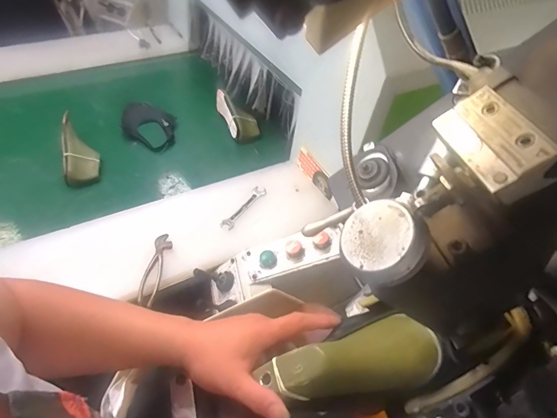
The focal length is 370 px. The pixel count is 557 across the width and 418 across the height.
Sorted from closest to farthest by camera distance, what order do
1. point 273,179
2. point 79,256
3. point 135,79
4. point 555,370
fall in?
1. point 555,370
2. point 79,256
3. point 273,179
4. point 135,79

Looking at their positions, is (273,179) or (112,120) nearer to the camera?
(273,179)

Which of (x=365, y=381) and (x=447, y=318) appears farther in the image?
(x=365, y=381)

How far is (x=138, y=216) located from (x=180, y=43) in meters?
0.972

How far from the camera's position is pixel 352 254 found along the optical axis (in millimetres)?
211

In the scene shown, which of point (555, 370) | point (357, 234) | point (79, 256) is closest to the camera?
point (357, 234)

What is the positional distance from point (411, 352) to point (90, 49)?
5.436 feet

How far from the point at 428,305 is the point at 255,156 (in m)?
0.929

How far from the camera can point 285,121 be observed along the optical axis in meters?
1.072

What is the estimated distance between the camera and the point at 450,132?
7.78 inches

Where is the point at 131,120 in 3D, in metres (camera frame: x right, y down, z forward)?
(-0.493, -0.296, 1.182)

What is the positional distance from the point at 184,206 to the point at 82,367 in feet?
1.876

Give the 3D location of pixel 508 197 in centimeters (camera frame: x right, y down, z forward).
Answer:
(10.5, -0.5, 17.9)

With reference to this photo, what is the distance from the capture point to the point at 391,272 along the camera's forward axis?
0.196 m

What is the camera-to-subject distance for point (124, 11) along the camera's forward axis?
1.717m

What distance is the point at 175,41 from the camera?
153.5 centimetres

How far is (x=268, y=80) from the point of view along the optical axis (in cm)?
110.3

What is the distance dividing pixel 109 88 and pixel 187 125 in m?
0.353

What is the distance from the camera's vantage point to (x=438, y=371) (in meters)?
0.337

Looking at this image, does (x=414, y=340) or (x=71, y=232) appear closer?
(x=414, y=340)

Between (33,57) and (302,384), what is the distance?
1.643 m

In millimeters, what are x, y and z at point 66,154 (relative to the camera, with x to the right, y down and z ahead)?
(-597, -154, 976)

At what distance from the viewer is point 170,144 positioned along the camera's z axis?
114.0 cm
